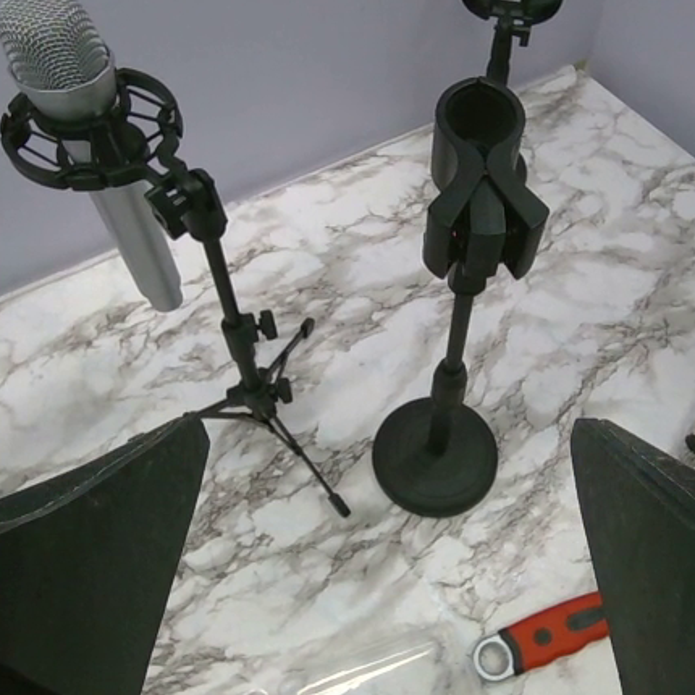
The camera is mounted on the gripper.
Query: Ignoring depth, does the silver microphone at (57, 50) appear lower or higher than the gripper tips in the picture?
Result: higher
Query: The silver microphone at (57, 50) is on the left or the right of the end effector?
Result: left
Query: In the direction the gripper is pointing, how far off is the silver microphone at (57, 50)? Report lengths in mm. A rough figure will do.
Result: 225
